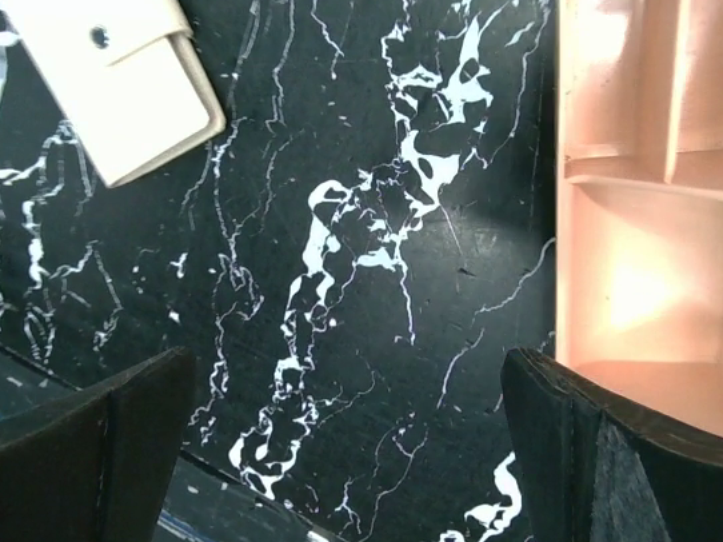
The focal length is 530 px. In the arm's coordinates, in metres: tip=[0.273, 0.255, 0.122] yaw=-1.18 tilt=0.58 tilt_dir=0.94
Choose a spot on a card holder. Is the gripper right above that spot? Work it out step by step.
Card holder: at (104, 35)
Where the gripper would land: (428, 248)
Gap right in the image: about -0.143 m
Gap up in the image: about 0.089 m
Image right, in the arm's axes = (cos(yaw), sin(yaw)) = (cos(-1.18), sin(-1.18)) = (0.381, -0.925)
Image up, in the arm's axes = (-sin(yaw), cos(yaw)) = (0.925, 0.381)
Move = gap right * image right + gap up * image up = -0.143 * (0.381, -0.925) + 0.089 * (0.925, 0.381) = (0.028, 0.166) m
New position = tip + move = (0.273, 0.255) + (0.028, 0.166) = (0.301, 0.421) m
Length of the move = sqrt(0.028^2 + 0.166^2) = 0.168 m
Lined up (within 0.02 m)? 0.168 >= 0.02, so no
